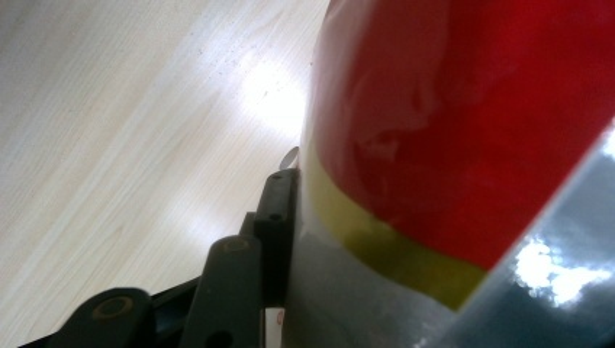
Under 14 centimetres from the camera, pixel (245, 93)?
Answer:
No.
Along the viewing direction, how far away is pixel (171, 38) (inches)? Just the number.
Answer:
8.1
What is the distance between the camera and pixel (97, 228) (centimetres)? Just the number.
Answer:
27.4
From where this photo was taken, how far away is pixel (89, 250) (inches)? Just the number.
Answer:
11.2
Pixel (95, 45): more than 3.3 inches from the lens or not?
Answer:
Yes.
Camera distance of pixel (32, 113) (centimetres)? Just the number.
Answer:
16.6
